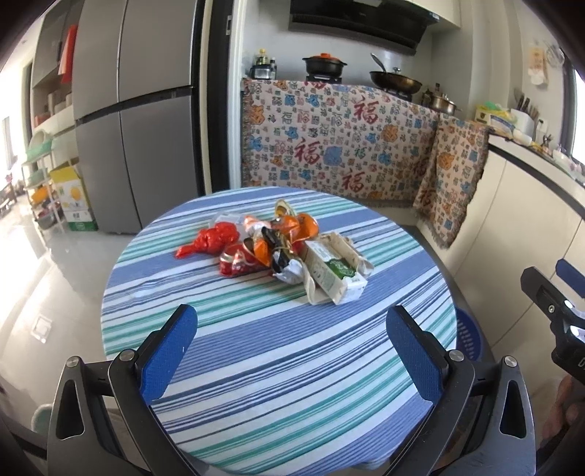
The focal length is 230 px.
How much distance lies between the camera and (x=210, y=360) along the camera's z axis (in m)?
0.242

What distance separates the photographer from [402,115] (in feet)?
2.768

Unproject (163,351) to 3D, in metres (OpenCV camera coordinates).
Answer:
(-0.050, 0.043, 0.073)

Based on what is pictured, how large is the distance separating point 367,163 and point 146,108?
1092mm

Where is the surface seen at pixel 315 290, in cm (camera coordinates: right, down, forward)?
(4.1, 7.2, 34.6)

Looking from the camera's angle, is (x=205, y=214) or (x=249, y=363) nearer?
(x=249, y=363)

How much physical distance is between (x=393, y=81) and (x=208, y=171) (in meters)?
1.101

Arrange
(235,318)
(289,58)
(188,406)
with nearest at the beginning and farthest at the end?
(188,406), (235,318), (289,58)

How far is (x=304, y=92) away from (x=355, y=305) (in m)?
0.873

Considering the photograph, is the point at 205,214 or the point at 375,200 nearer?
the point at 205,214

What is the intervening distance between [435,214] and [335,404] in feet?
3.661

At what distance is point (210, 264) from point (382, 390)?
333mm

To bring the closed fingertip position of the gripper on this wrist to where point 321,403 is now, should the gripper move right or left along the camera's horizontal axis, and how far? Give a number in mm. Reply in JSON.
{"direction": "right", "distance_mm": 37}

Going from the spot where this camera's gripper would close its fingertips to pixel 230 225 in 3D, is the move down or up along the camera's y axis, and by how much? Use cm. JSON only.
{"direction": "up", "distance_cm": 6.7}

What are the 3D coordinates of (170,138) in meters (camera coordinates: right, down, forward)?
(-0.545, -0.484, 0.856)

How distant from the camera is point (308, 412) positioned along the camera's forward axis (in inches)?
7.90

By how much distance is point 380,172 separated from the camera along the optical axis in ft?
3.389

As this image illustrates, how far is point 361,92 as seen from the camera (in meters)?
0.789

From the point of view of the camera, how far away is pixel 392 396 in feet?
0.699

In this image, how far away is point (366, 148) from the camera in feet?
3.139

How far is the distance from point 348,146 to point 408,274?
75.2 centimetres

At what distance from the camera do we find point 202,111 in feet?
2.585

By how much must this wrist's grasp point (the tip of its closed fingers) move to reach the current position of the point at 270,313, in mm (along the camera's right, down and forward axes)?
(-28, 64, 180)

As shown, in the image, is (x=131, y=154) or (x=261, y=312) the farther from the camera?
(x=131, y=154)

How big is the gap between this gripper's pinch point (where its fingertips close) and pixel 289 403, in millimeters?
164

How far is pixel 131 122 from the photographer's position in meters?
0.778

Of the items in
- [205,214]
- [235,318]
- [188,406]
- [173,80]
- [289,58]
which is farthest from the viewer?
[289,58]
